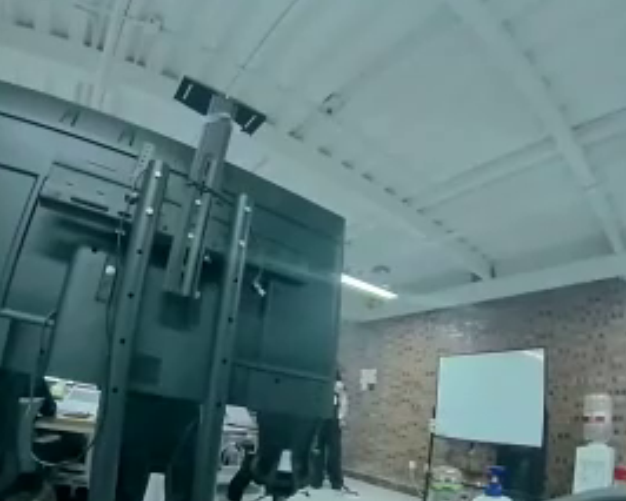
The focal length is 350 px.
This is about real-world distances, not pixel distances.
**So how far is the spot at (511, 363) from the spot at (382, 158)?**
Around 2.30 meters

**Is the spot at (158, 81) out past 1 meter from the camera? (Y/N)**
Y

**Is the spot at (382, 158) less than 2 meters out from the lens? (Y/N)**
N

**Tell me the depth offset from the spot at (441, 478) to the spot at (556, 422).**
Around 2.50 meters

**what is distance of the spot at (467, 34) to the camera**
Around 1.92 meters

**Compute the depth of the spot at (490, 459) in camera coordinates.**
Around 3.13 meters

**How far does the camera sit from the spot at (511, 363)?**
Around 3.22 meters

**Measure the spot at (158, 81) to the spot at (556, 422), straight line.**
Around 4.66 meters

